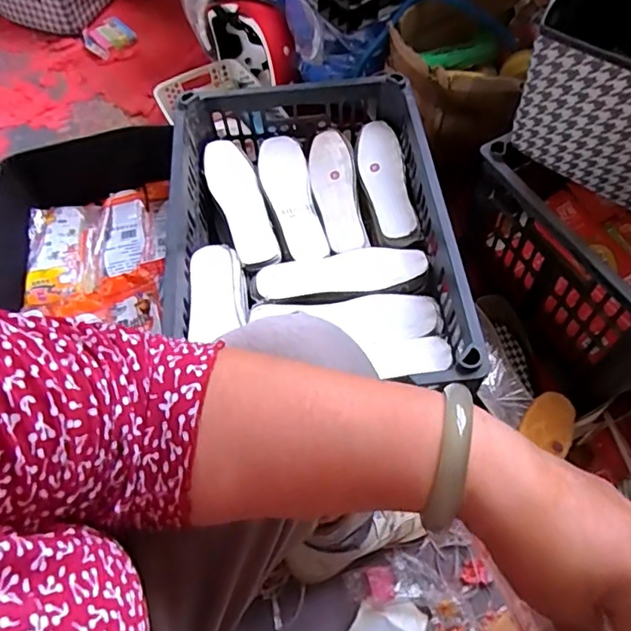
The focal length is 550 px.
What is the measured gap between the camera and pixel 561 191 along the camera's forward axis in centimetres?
91.6

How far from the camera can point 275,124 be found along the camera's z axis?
33.61 inches

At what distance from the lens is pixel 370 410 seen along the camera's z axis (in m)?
0.291

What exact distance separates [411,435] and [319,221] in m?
0.555

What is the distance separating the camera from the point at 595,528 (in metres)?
0.258

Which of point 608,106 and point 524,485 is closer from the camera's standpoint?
point 524,485

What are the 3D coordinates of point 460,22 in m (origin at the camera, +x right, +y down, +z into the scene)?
(0.267, -0.540, 0.970)

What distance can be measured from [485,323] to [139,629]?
683 millimetres

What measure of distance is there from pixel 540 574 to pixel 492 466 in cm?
5.0

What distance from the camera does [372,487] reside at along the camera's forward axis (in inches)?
11.24

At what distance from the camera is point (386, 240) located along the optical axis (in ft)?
2.492

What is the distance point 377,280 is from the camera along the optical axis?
72.2 centimetres

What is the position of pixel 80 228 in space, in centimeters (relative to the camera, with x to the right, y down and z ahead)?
(-41.8, -15.7, 99.8)

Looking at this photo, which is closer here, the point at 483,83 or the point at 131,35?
the point at 483,83

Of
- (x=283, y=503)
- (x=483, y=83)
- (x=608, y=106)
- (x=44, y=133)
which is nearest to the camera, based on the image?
(x=283, y=503)

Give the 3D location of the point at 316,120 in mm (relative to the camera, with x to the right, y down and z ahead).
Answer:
(2, -310, 856)

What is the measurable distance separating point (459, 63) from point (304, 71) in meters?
0.286

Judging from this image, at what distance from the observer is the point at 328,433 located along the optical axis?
11.35 inches

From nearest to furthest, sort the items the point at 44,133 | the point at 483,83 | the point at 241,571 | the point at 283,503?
the point at 283,503 < the point at 241,571 < the point at 483,83 < the point at 44,133

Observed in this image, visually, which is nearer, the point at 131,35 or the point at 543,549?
the point at 543,549

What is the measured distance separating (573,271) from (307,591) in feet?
1.774

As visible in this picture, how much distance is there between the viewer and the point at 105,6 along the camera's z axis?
4.595 ft

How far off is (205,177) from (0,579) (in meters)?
0.698
